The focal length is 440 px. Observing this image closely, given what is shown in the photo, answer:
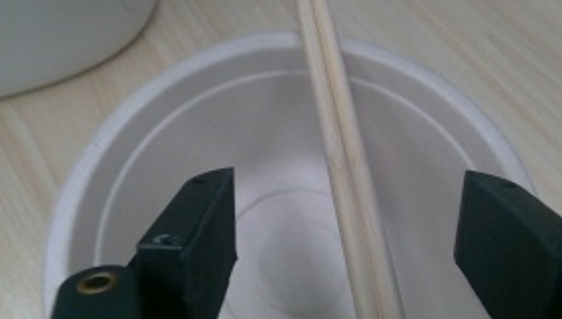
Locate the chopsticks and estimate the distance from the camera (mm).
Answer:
(346, 169), 116 mm

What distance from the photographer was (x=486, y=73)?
194 millimetres

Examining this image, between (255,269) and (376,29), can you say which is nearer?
(255,269)

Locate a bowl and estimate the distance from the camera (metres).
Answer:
[181, 109], 0.140 metres

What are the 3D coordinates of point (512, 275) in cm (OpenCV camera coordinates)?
(4.1, 2.1, 7.5)

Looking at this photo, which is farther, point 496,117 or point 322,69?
point 496,117

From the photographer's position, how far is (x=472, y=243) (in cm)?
8.8

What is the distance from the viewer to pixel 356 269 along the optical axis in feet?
0.341

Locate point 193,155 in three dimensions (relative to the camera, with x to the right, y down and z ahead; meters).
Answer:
(-0.029, -0.001, 0.149)

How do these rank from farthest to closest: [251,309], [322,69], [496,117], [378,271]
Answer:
[496,117] → [251,309] → [322,69] → [378,271]

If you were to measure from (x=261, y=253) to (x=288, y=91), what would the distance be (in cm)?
5.9

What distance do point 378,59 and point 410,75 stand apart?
12 mm

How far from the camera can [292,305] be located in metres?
0.150

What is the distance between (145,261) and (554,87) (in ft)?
0.645

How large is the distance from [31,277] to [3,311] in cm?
1.3

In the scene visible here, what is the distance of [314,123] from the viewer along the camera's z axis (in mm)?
158

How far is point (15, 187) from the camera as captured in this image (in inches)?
6.61

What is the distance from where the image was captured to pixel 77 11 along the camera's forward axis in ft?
0.532

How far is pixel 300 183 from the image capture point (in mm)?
167
